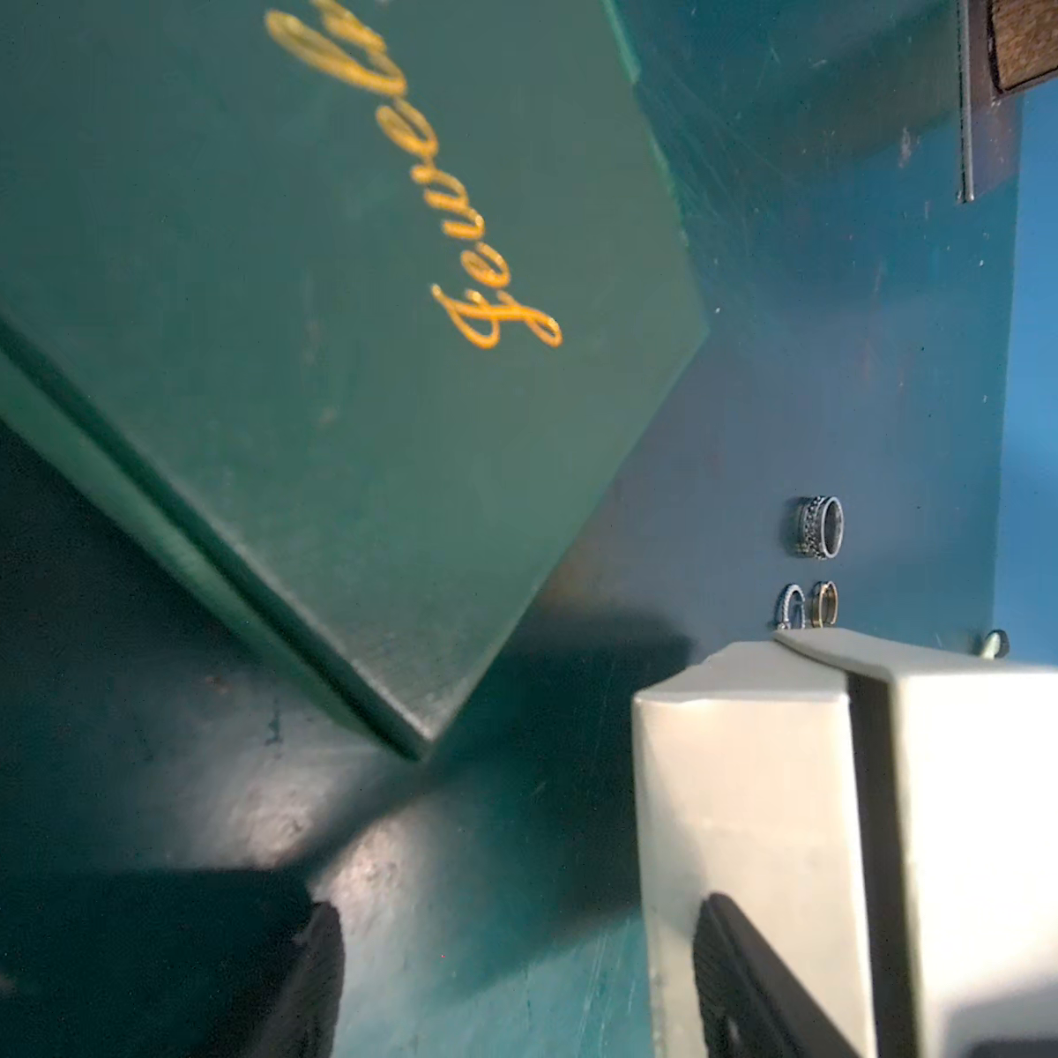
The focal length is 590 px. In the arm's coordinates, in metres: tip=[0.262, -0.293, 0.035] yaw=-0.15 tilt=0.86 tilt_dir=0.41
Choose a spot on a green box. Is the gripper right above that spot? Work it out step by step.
Green box: pixel (234, 321)
Where the gripper would land: (440, 841)
Gap right in the image: about -0.046 m
Gap up in the image: about 0.072 m
Image right, in the arm's axes = (cos(yaw), sin(yaw)) = (cos(-0.15), sin(-0.15)) = (0.989, -0.149)
Image up, in the arm's axes = (-sin(yaw), cos(yaw)) = (0.149, 0.989)
Move = gap right * image right + gap up * image up = -0.046 * (0.989, -0.149) + 0.072 * (0.149, 0.989) = (-0.035, 0.078) m
Goal = tip + move = (0.262, -0.293) + (-0.035, 0.078) = (0.227, -0.215) m
Distance to move = sqrt((-0.035)^2 + 0.078^2) = 0.085 m
Lined up (within 0.02 m)? 0.085 >= 0.02, so no
